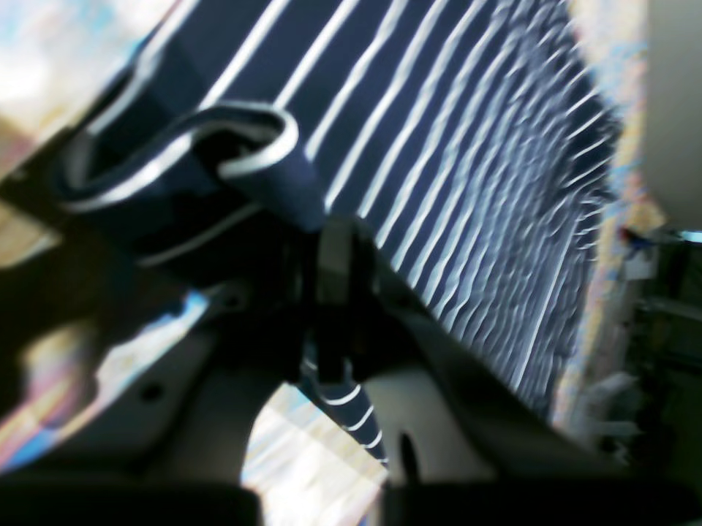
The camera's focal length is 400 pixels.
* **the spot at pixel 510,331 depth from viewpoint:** 0.45 metres
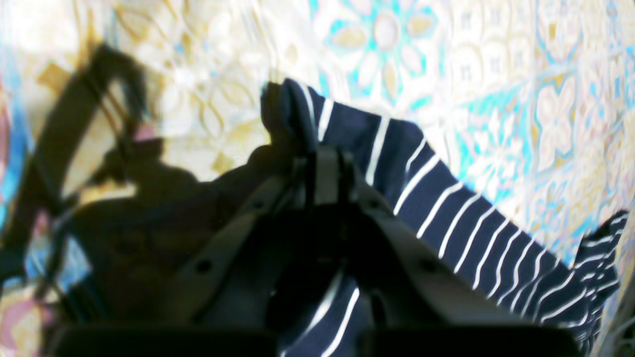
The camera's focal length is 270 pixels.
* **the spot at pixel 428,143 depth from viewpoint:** 0.15 metres
